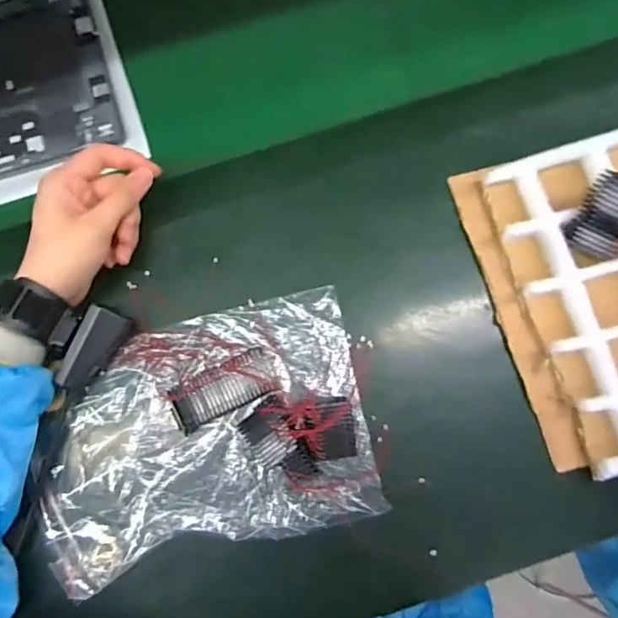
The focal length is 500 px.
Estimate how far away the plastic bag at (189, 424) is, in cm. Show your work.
Endpoints: (35, 525), (368, 426)
Actual size ≈ 27.2 cm
Size in pixels = √((368 − 35)² + (525 − 426)²) = 347 px
Depth = focal length × actual size ÷ size in pixels = 500 × 27.2 ÷ 347 = 39.2 cm
